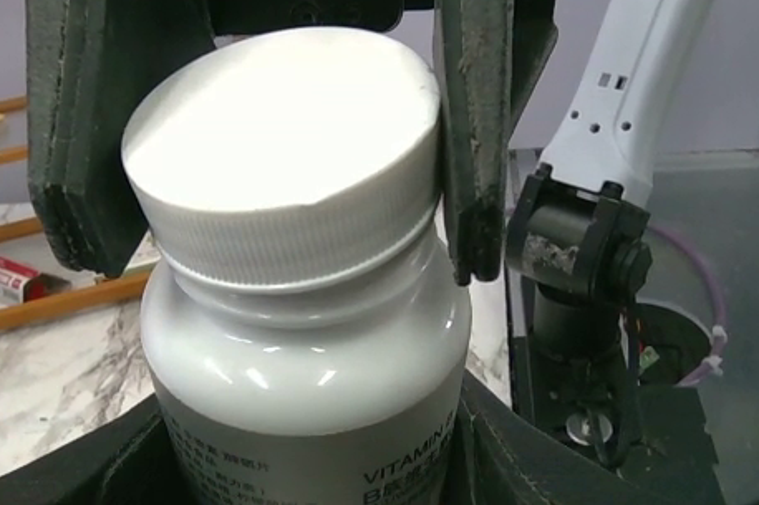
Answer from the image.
(1) Depth of the bottle from the viewer? Tell me briefly.
Solution: From the viewpoint of this photo, the bottle is 78 millimeters away.
(2) width of the round white cap? Tell me briefly.
Solution: The round white cap has a width of 37 millimeters.
(3) Judging from the image, how far is the bottle @ (305,310) from the round white cap @ (279,159)? Tell me briefly.
Solution: Measured in 3D, the distance from the bottle @ (305,310) to the round white cap @ (279,159) is 18 millimeters.
